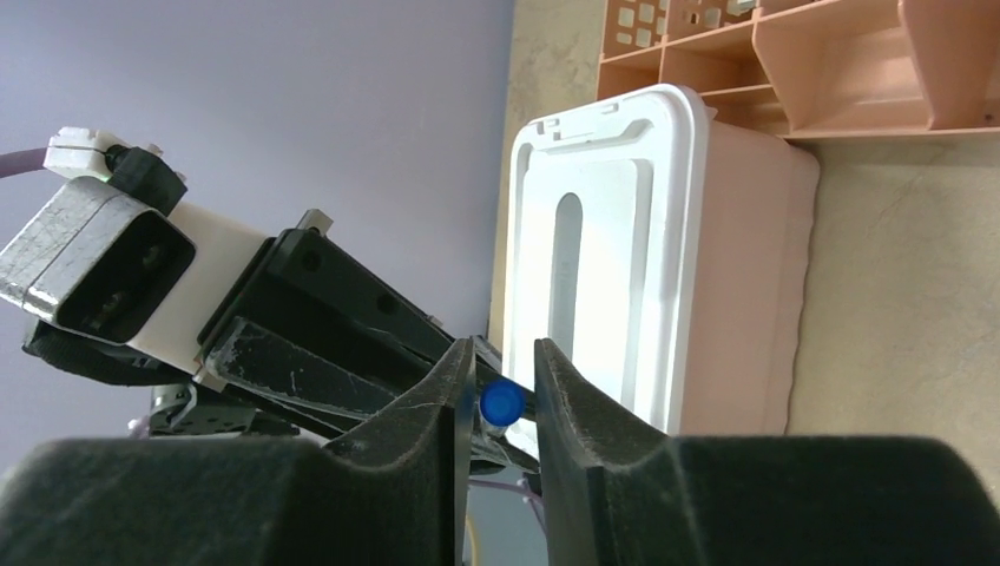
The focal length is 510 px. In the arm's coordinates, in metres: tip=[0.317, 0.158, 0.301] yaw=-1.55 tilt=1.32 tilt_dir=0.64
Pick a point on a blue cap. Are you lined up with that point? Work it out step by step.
Blue cap: pixel (500, 405)
Going straight down, the gripper lands: right of the image
Error right in the image ≈ 0.007 m (as if seen from straight overhead; perspective puts the point's pixel left of the landing spot)
Error up in the image ≈ -0.016 m
Image right, in the arm's axes = (cos(yaw), sin(yaw)) = (cos(-1.55), sin(-1.55)) = (0.021, -1.000)
Image up, in the arm's axes = (-sin(yaw), cos(yaw)) = (1.000, 0.021)
Move = error right × image right + error up × image up = 0.007 × (0.021, -1.000) + (-0.016) × (1.000, 0.021) = (-0.016, -0.007) m
Goal = tip + move = (0.317, 0.158) + (-0.016, -0.007) = (0.301, 0.151) m
Length of the move = √((-0.016)² + (-0.007)²) = 0.017 m
Lined up (within 0.02 m)? 0.017 < 0.02, so yes
